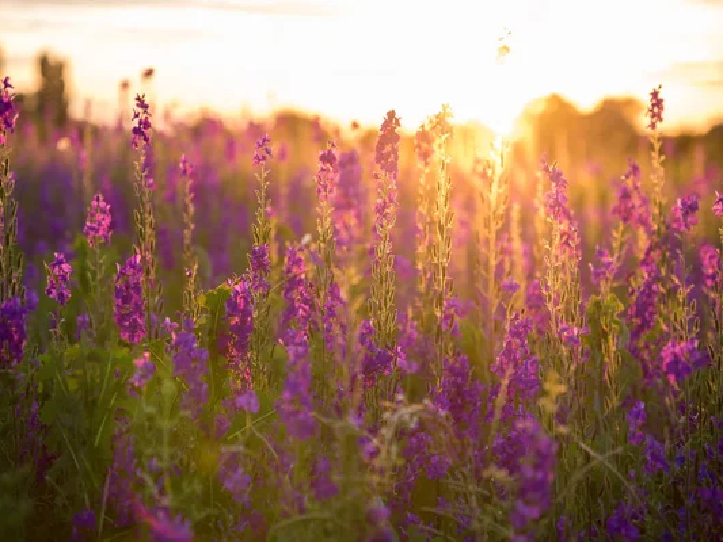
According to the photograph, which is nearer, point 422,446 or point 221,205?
point 422,446

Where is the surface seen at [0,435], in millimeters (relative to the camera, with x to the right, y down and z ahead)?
(-1414, 646, 2860)

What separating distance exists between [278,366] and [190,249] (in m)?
1.12

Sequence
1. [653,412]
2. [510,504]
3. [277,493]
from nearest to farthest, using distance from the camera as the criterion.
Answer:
[510,504]
[277,493]
[653,412]

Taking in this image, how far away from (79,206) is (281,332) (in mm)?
6277

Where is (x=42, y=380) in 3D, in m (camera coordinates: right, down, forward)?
(-1.36, 0.46, 3.11)

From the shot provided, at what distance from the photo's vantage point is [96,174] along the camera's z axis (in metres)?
11.8

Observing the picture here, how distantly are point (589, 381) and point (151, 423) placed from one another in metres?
2.11

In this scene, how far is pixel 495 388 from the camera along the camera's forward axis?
335cm

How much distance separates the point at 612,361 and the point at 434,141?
48.8 inches

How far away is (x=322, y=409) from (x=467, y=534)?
28.0 inches

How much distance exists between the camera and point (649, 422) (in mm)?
4032

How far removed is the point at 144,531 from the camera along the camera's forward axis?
7.94ft

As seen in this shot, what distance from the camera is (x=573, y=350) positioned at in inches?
119

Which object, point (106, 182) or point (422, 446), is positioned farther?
point (106, 182)

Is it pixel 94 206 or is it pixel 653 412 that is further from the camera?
pixel 653 412

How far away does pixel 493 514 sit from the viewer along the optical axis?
8.60ft

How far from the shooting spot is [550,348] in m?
3.17

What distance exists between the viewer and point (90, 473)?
2.67m

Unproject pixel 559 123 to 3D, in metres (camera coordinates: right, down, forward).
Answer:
(9.23, -6.86, 34.48)

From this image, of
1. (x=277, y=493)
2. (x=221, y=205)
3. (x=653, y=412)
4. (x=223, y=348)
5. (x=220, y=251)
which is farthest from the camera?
(x=221, y=205)

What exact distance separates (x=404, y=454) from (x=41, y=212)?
8.10 metres

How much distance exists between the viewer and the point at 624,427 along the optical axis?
10.5 feet
